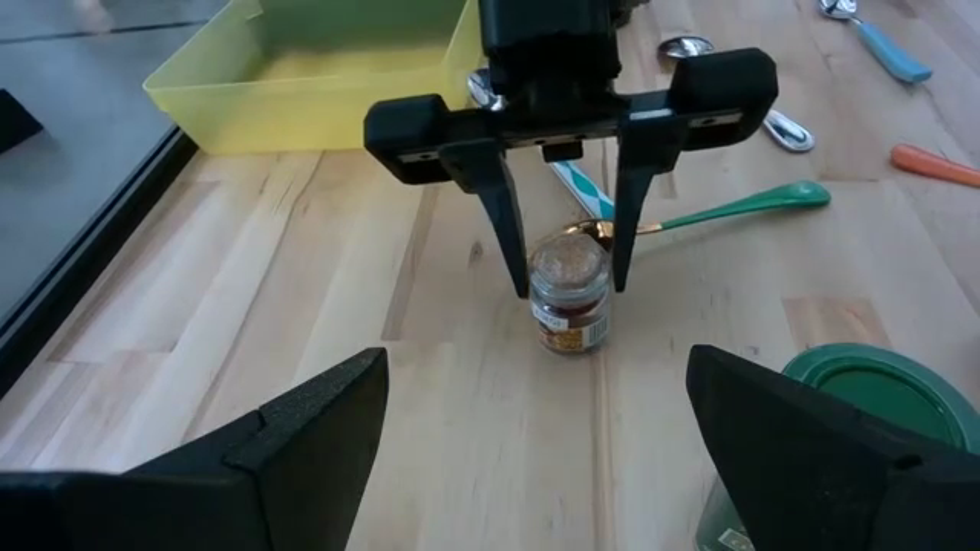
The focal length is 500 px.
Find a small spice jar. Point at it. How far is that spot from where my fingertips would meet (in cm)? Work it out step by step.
Where the fingertips would meet: at (540, 366), depth: about 11.0 cm
Small spice jar: at (570, 260), depth: about 22.3 cm
Forward = object depth - fingertip depth = 22.3 - 11.0 = 11.3 cm
Right of the fingertips: about 2.4 cm
Down from the fingertips: about -2.8 cm
Straight-line distance = sqrt(forward^2 + right^2 + down^2) = sqrt(11.3^2 + 2.4^2 + (-2.8)^2) = 11.9 cm
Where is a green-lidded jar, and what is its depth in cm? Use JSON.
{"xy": [868, 375], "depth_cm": 12.3}
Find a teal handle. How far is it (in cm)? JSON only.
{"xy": [907, 69], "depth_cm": 35.6}
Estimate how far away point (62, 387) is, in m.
0.293
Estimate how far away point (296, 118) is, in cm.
38.6
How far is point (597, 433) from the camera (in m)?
0.231
